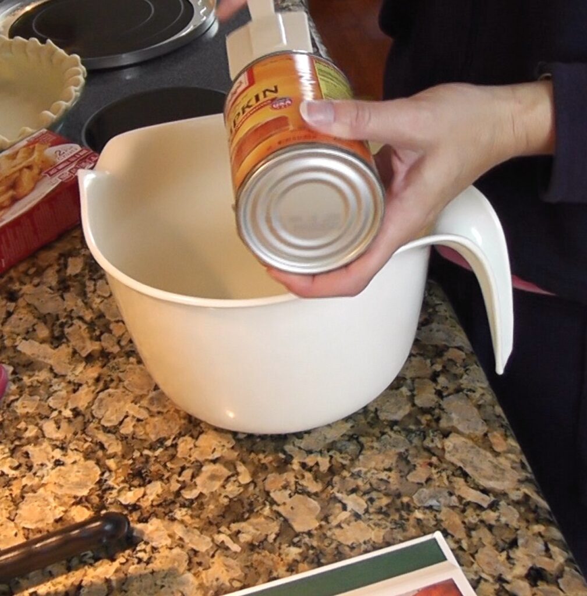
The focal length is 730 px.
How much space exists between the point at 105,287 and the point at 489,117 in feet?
1.59

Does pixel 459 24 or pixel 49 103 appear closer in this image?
pixel 459 24

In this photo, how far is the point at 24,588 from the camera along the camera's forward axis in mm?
574

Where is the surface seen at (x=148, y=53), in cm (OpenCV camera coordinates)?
(-23, -39, 117)

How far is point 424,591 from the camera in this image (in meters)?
0.54

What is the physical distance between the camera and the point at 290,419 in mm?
620

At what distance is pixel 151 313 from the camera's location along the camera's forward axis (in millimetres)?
548

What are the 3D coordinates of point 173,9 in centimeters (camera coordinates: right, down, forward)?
(-20, -49, 125)

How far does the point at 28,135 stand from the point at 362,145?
1.97 feet

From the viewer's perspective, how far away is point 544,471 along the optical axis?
2.87 feet

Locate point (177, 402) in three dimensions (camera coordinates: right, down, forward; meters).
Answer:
(-0.10, 0.09, 0.65)

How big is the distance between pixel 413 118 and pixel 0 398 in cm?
49

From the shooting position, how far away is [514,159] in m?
0.70

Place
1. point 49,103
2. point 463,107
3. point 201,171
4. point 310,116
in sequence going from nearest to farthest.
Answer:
point 310,116, point 463,107, point 201,171, point 49,103

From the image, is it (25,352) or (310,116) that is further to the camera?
(25,352)

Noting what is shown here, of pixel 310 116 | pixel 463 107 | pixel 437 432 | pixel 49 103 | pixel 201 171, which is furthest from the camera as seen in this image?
pixel 49 103

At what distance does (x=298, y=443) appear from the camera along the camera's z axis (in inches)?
25.8

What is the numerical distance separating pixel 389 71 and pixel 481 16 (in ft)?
0.62

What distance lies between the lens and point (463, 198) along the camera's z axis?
1.79 feet

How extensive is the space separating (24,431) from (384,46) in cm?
266

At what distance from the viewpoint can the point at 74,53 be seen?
117 cm

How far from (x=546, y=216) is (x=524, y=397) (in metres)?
0.26

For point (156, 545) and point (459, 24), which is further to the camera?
point (459, 24)
